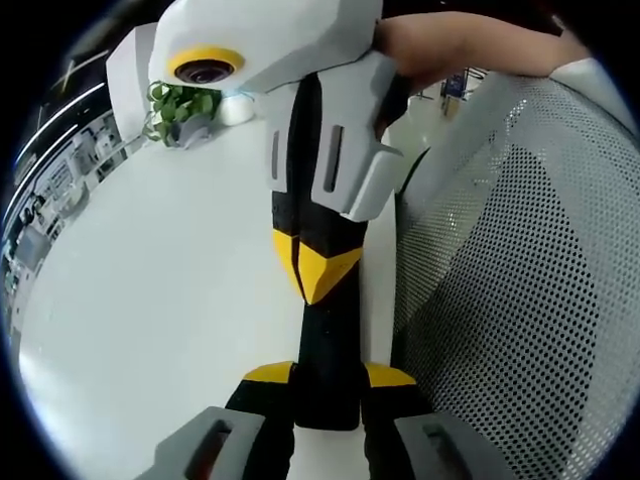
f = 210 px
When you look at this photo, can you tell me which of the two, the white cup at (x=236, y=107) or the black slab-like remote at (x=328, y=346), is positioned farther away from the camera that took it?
The white cup is more distant.
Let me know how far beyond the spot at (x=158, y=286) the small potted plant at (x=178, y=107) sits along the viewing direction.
It's 24.2cm farther away.
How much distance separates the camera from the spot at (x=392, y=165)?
Maybe 7.3cm.
